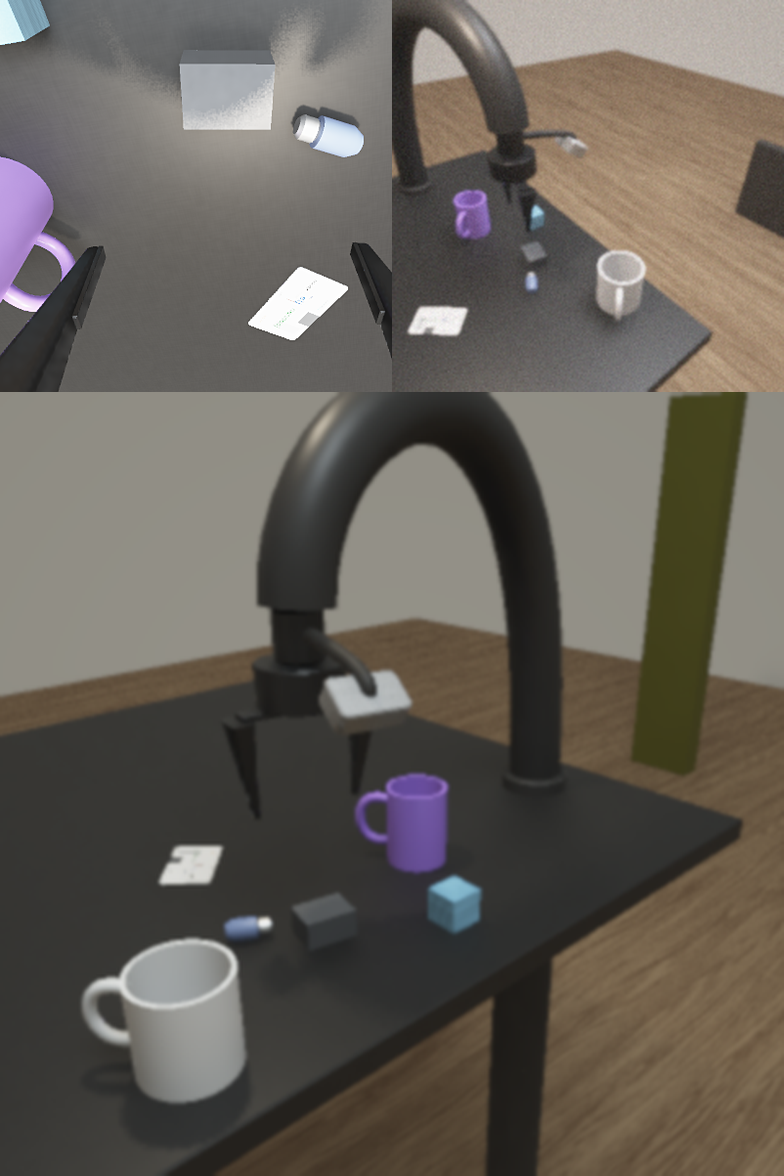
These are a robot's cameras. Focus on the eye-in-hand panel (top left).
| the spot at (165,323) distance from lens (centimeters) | 38.0 |
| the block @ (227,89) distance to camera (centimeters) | 22.0 |
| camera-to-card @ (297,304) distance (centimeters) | 35.7 |
